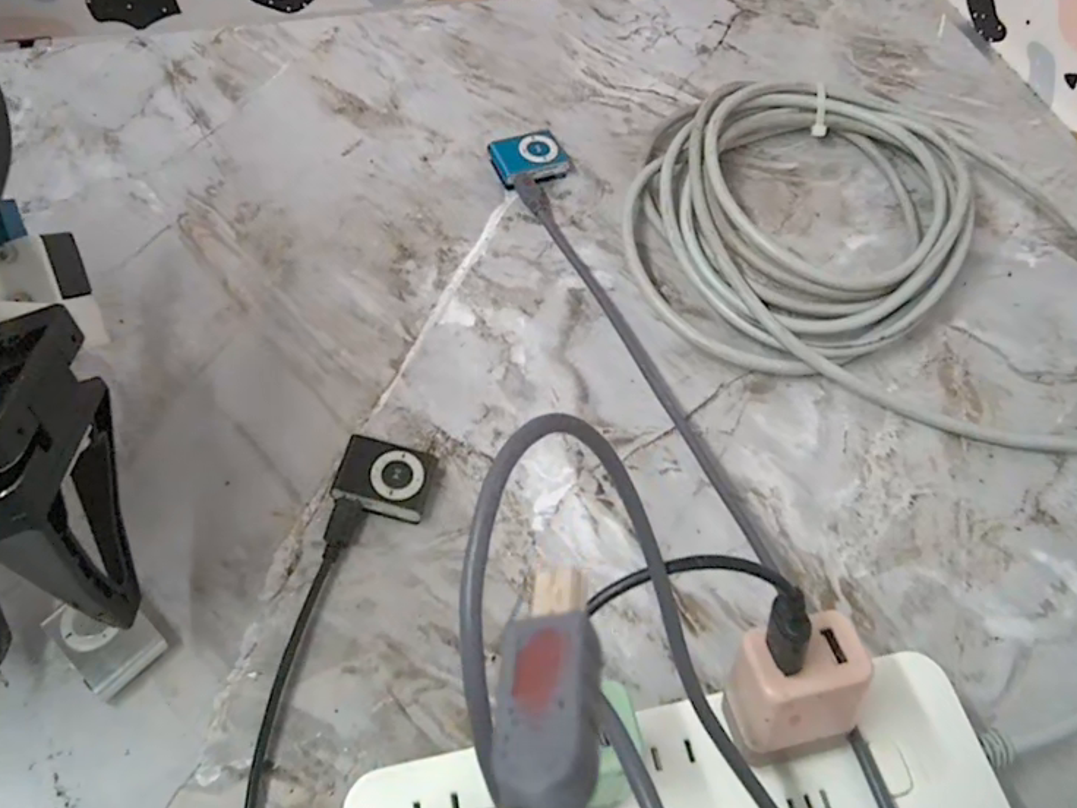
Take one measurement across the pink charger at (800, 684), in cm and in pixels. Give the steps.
Physical size ≈ 4.9 cm
Edge pixels: (726, 704), (873, 666)
Size in the image = √((873 - 726)² + (704 - 666)²) = 152 px
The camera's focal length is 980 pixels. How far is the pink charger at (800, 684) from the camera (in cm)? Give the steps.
Depth = focal length × physical size / size in the image = 980 × 4.9 / 152 = 31.6 cm
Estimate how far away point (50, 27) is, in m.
0.674
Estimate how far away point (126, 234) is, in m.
0.510
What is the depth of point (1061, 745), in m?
0.391
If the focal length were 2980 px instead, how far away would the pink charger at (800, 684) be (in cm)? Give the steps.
Depth = focal length × physical size / size in the image = 2980 × 4.9 / 152 = 96.1 cm
